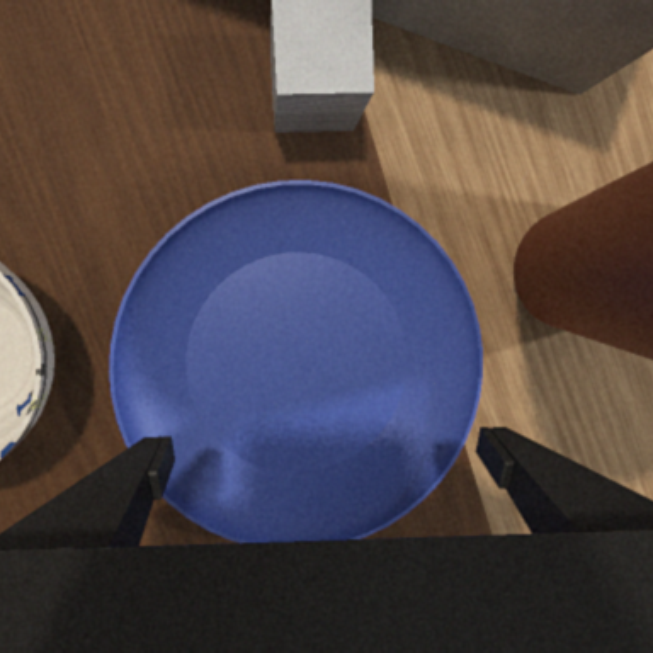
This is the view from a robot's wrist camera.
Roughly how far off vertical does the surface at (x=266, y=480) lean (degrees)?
65

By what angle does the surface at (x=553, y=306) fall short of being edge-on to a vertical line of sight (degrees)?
9

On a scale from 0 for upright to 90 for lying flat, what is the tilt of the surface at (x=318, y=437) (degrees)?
90

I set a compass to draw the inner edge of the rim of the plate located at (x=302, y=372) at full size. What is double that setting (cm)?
14

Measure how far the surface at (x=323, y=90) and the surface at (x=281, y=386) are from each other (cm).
11

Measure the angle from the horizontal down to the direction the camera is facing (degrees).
80

